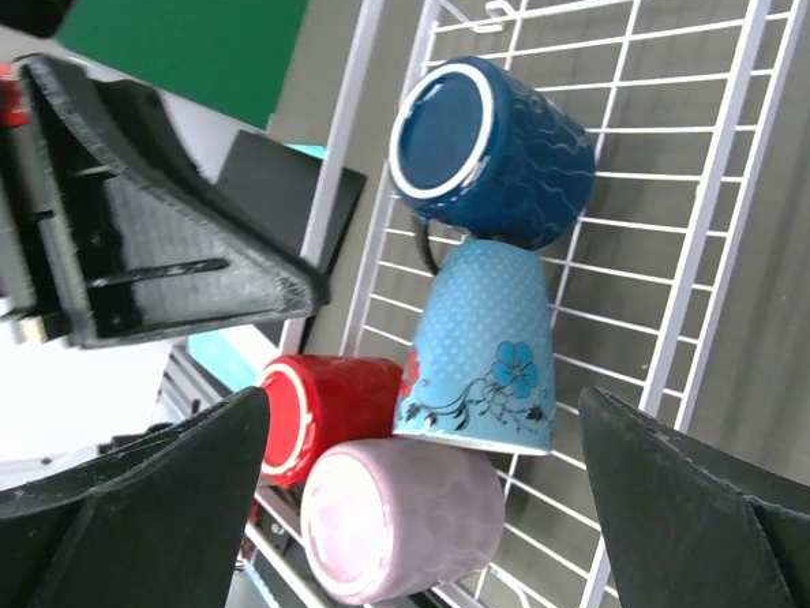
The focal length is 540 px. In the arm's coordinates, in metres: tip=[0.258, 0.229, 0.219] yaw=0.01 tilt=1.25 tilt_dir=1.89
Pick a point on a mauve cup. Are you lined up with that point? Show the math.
Mauve cup: pixel (401, 517)
Going straight down, the gripper lands at: (674, 428)
Gap right in the image ≈ -0.095 m
Gap up in the image ≈ -0.044 m
Image right, in the arm's axes = (cos(yaw), sin(yaw)) = (cos(0.01), sin(0.01)) = (1.000, 0.010)
Image up, in the arm's axes = (-sin(yaw), cos(yaw)) = (-0.010, 1.000)
Move = gap right × image right + gap up × image up = -0.095 × (1.000, 0.010) + (-0.044) × (-0.010, 1.000) = (-0.095, -0.045) m
New position = tip + move = (0.258, 0.229) + (-0.095, -0.045) = (0.163, 0.184) m
Length of the move = √((-0.095)² + (-0.045)²) = 0.105 m
Lined up (within 0.02 m)? 0.105 ≥ 0.02, so no
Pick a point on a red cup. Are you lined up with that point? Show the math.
Red cup: pixel (329, 401)
Going straight down, the gripper lands at: (674, 428)
Gap right in the image ≈ -0.162 m
Gap up in the image ≈ 0.018 m
Image right, in the arm's axes = (cos(yaw), sin(yaw)) = (cos(0.01), sin(0.01)) = (1.000, 0.010)
Image up, in the arm's axes = (-sin(yaw), cos(yaw)) = (-0.010, 1.000)
Move = gap right × image right + gap up × image up = -0.162 × (1.000, 0.010) + 0.018 × (-0.010, 1.000) = (-0.162, 0.016) m
New position = tip + move = (0.258, 0.229) + (-0.162, 0.016) = (0.096, 0.245) m
Length of the move = √((-0.162)² + 0.016²) = 0.163 m
Lined up (within 0.02 m)? 0.163 ≥ 0.02, so no
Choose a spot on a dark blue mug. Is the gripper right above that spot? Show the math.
Dark blue mug: pixel (488, 162)
Going straight down, the gripper lands at: (674, 428)
Gap right in the image ≈ -0.031 m
Gap up in the image ≈ 0.119 m
Image right, in the arm's axes = (cos(yaw), sin(yaw)) = (cos(0.01), sin(0.01)) = (1.000, 0.010)
Image up, in the arm's axes = (-sin(yaw), cos(yaw)) = (-0.010, 1.000)
Move = gap right × image right + gap up × image up = -0.031 × (1.000, 0.010) + 0.119 × (-0.010, 1.000) = (-0.032, 0.119) m
New position = tip + move = (0.258, 0.229) + (-0.032, 0.119) = (0.226, 0.348) m
Length of the move = √((-0.032)² + 0.119²) = 0.123 m
Lined up (within 0.02 m)? 0.123 ≥ 0.02, so no
